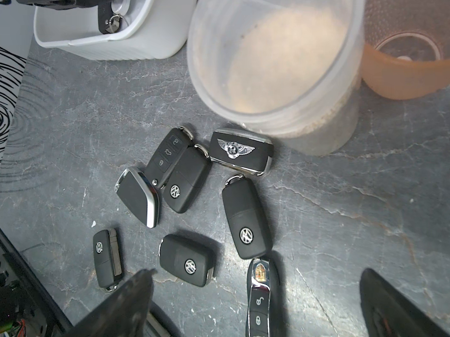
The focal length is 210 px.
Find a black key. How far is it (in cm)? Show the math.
Location: (192, 168)
Edge pixels: (172, 208), (203, 147)
Size in pixels = √((203 − 172)² + (208 − 147)²) = 68 px
Actual size ≈ 6.8 cm
Distance = focal length × actual size / size in pixels = 210 × 6.8 / 68 = 21.0 cm
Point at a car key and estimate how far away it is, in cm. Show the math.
Location: (247, 220)
Edge pixels: (228, 222), (263, 210)
Size in pixels = √((263 − 228)² + (222 − 210)²) = 37 px
Actual size ≈ 3.4 cm
Distance = focal length × actual size / size in pixels = 210 × 3.4 / 37 = 19.3 cm
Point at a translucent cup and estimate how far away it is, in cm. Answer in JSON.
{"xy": [276, 39], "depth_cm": 9.2}
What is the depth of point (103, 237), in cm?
26.7
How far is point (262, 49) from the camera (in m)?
0.093
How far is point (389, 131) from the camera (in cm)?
15.9
